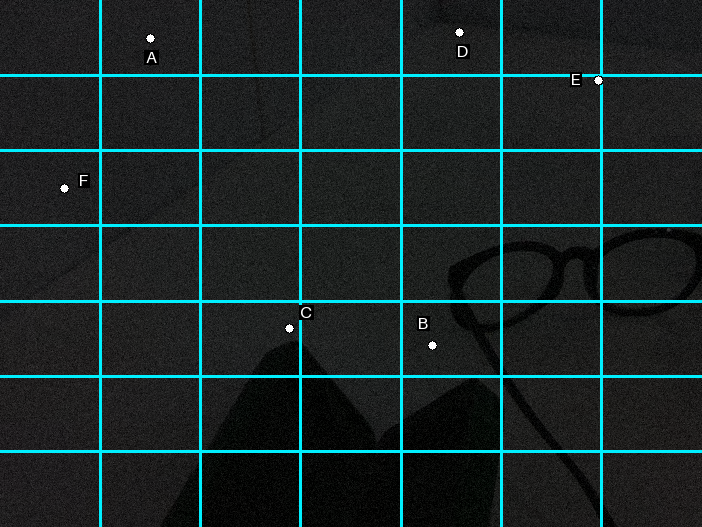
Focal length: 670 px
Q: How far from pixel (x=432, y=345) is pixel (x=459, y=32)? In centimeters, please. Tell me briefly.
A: The distance is about 54.7 centimeters.
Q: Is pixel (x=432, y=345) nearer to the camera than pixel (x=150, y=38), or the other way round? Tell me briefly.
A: pixel (x=432, y=345)
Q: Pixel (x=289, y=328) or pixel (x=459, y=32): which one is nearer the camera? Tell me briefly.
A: Pretty sure it's pixel (x=289, y=328).
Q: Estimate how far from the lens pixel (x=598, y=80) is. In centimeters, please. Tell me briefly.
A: 66.2 centimeters.
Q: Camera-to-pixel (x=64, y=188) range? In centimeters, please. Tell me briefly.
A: It's about 39.0 centimeters away.
